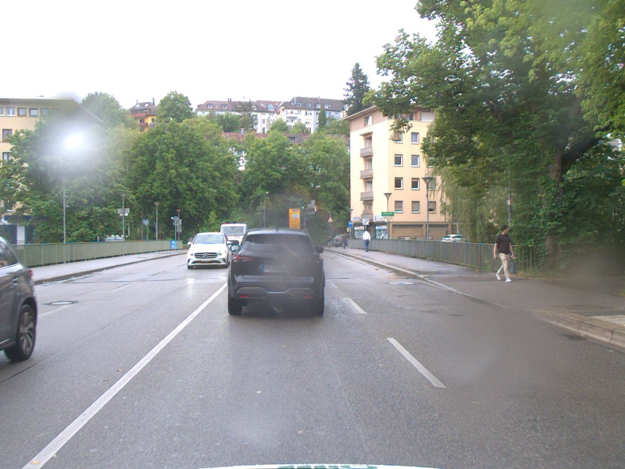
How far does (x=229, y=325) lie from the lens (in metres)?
10.6

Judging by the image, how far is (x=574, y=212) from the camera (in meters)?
21.5

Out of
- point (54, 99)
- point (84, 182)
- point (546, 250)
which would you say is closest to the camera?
point (546, 250)

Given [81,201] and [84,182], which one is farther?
[81,201]

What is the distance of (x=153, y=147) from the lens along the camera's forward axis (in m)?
78.6

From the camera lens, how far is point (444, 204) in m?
70.5

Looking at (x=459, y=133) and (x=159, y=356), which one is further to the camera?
(x=459, y=133)

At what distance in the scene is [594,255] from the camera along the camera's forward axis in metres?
20.6

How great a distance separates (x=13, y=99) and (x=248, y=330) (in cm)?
7704

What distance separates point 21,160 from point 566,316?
6655cm

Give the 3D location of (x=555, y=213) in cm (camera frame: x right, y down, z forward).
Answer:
(820, -66, 2154)

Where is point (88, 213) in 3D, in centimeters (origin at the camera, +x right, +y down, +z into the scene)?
(-2309, -210, 6439)

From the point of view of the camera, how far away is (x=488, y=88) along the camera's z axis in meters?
24.8

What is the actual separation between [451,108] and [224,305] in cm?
1339

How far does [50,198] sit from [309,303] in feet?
187

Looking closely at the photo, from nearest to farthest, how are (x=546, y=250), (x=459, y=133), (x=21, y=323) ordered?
(x=21, y=323)
(x=546, y=250)
(x=459, y=133)

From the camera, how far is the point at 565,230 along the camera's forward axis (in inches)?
836

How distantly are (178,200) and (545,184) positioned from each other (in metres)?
62.4

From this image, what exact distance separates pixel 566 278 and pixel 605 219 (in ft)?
12.0

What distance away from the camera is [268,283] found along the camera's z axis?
11005 millimetres

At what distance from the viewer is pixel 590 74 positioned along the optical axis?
47.7ft

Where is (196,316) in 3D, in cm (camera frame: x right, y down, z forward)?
(-212, 144, 1148)
